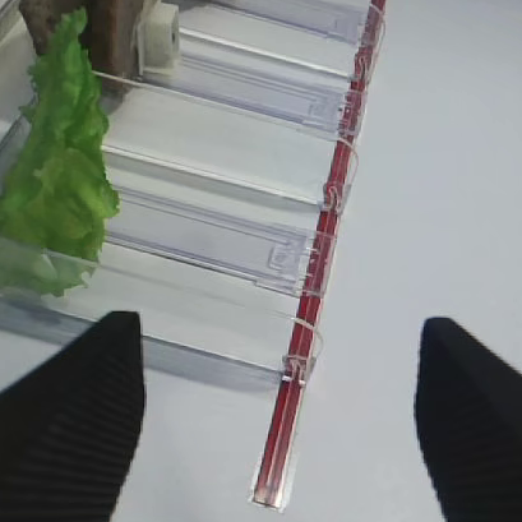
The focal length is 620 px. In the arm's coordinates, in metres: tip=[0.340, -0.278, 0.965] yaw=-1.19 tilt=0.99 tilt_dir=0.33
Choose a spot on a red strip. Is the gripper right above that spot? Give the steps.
Red strip: pixel (317, 275)
Spot straight below the gripper: (250, 512)
Offset right in the image ≈ 0.031 m
Offset up in the image ≈ 0.116 m
Image right, in the arm's axes = (cos(yaw), sin(yaw)) = (cos(-1.19), sin(-1.19)) = (0.372, -0.928)
Image up, in the arm's axes = (-sin(yaw), cos(yaw)) = (0.928, 0.372)
Move = offset right × image right + offset up × image up = 0.031 × (0.372, -0.928) + 0.116 × (0.928, 0.372) = (0.119, 0.014) m
New position = tip + move = (0.340, -0.278) + (0.119, 0.014) = (0.459, -0.264) m
Length of the move = √(0.119² + 0.014²) = 0.120 m
Lined up (within 0.02 m)? 0.120 ≥ 0.02, so no
